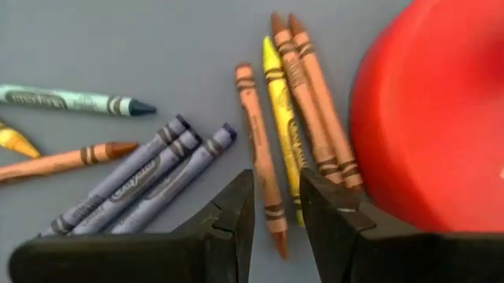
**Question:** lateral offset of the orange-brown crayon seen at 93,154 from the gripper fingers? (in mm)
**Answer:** Left 82 mm

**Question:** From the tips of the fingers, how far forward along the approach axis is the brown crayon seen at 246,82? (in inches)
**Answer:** 1.1 in

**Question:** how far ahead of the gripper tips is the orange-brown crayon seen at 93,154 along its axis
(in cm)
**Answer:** 1.1 cm

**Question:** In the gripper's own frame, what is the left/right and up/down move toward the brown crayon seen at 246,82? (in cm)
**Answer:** Left 1.3 cm, up 4.0 cm

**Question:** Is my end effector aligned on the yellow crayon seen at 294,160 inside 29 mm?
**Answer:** Yes

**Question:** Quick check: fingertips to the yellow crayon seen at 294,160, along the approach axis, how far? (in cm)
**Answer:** 1.1 cm

